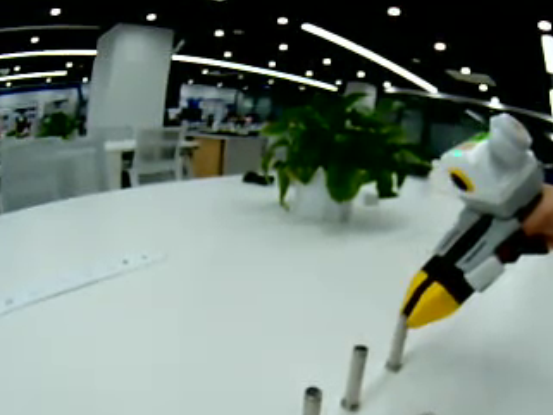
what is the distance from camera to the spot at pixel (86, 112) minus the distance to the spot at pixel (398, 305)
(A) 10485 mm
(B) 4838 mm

B

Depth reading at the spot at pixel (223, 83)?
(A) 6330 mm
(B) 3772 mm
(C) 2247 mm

A

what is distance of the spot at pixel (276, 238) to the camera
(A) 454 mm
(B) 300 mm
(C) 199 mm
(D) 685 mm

D

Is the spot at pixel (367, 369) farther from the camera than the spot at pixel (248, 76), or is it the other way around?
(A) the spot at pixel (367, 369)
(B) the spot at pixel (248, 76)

B

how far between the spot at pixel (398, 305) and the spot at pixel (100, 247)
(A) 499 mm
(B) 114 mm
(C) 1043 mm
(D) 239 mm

A

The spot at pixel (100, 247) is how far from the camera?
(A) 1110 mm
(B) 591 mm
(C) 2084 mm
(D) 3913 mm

B

